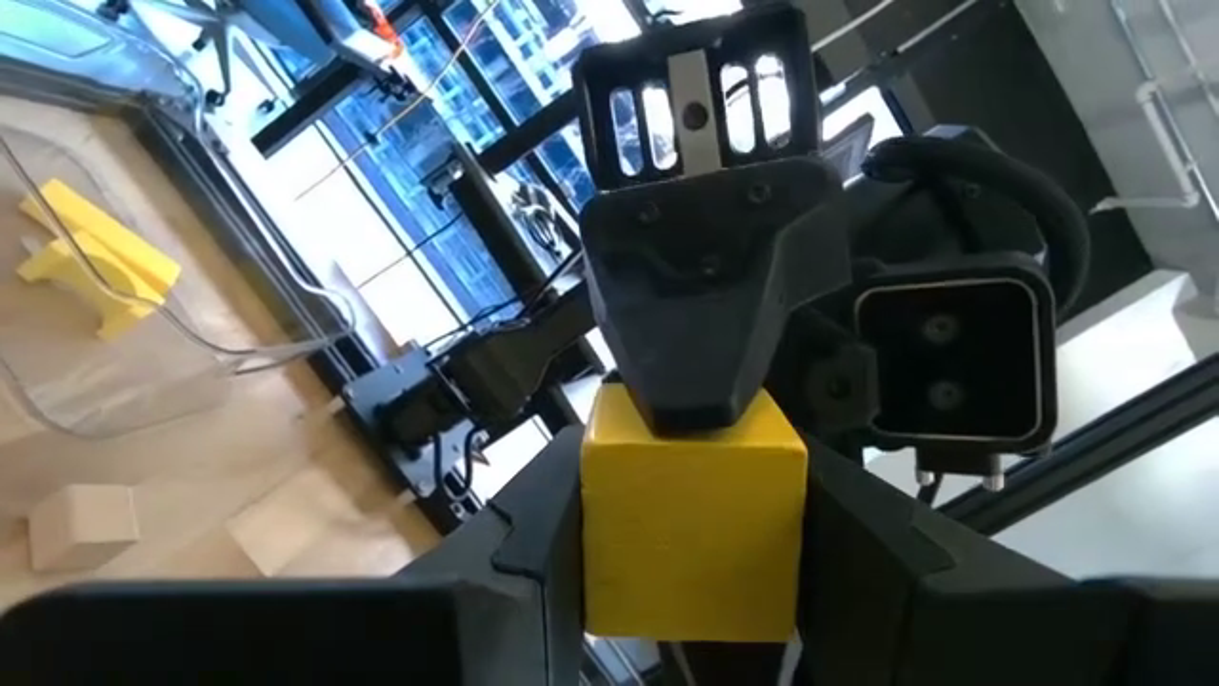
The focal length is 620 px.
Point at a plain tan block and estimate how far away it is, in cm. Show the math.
Location: (82, 523)
Edge pixels: (83, 484), (83, 568)
Apparent size = 568 - 484 = 84 px
True size ≈ 4.2 cm
Distance = focal length * true size / apparent size = 620 * 4.2 / 84 = 31.0 cm
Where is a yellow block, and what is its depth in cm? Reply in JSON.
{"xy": [692, 502], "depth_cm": 8.3}
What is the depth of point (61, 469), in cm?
33.2
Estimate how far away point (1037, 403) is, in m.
0.167
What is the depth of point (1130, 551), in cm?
300.3
